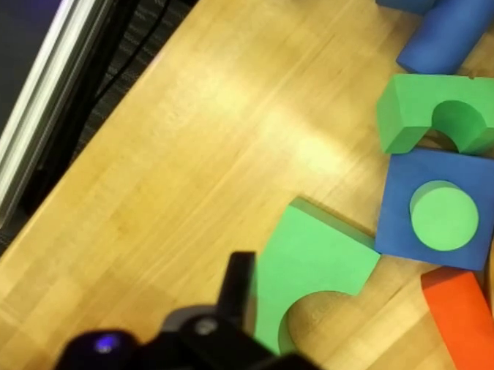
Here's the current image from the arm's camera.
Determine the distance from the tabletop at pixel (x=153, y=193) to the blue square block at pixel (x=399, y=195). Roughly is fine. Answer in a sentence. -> The estimated distance from the blue square block at pixel (x=399, y=195) to the tabletop at pixel (x=153, y=193) is 0.20 metres.
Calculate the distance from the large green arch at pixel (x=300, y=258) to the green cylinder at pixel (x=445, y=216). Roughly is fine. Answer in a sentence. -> The real-world distance between the large green arch at pixel (x=300, y=258) and the green cylinder at pixel (x=445, y=216) is approximately 0.11 metres.
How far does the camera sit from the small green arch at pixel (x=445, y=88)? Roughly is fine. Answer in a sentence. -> Seen from the camera, the small green arch at pixel (x=445, y=88) lies at a depth of 0.34 metres.
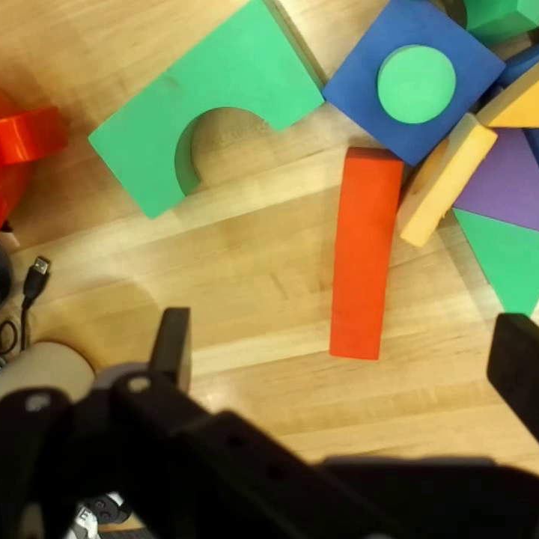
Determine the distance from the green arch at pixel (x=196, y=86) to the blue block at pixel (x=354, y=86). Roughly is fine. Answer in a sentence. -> The estimated distance from the blue block at pixel (x=354, y=86) to the green arch at pixel (x=196, y=86) is 0.10 metres.
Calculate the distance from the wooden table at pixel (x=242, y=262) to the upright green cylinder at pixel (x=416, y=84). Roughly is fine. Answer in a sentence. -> The real-world distance between the wooden table at pixel (x=242, y=262) and the upright green cylinder at pixel (x=416, y=84) is approximately 0.20 metres.
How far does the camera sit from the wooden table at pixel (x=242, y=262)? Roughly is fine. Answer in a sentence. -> Seen from the camera, the wooden table at pixel (x=242, y=262) lies at a depth of 0.44 metres.
